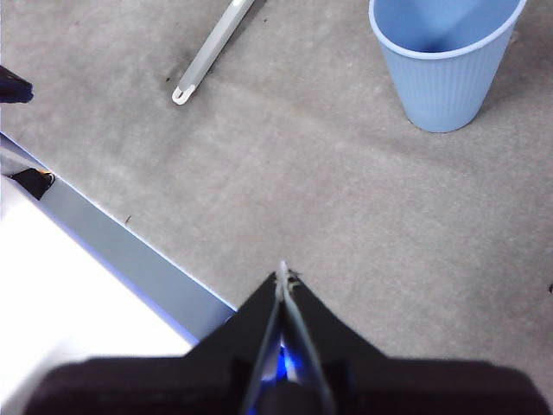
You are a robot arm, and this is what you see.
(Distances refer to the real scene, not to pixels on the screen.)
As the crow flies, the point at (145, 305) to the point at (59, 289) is 105 mm.
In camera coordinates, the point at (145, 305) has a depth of 350 mm.
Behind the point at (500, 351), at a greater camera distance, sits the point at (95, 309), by 119 mm.
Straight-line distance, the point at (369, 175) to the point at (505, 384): 265 mm.
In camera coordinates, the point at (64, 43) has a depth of 509 mm.
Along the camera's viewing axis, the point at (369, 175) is 312 mm out.
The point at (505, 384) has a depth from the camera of 54 mm.
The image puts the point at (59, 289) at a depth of 387 mm.
